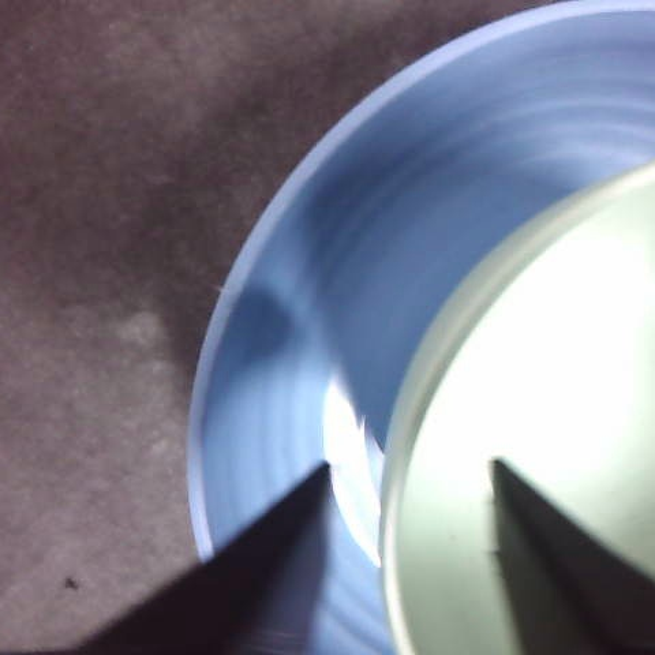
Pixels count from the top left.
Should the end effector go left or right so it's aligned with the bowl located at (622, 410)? Right, I think.
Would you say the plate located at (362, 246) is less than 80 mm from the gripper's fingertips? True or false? True
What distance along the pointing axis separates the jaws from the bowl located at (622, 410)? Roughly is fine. Around 0.04 m forward.
